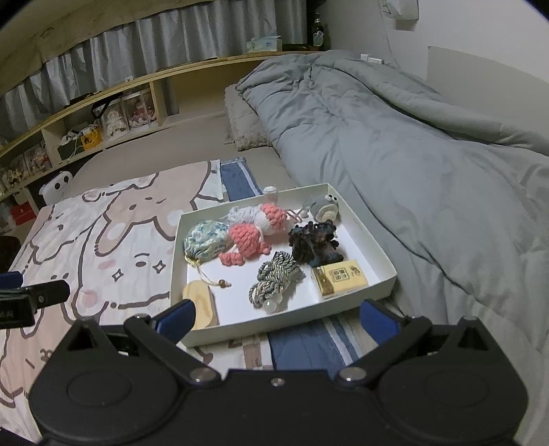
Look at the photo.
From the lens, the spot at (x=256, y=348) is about 30.9 cm away.
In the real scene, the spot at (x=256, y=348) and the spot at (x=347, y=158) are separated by 40.8 cm, point to point.
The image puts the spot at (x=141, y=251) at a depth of 48.2 cm.
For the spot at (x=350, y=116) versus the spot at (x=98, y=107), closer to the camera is the spot at (x=350, y=116).
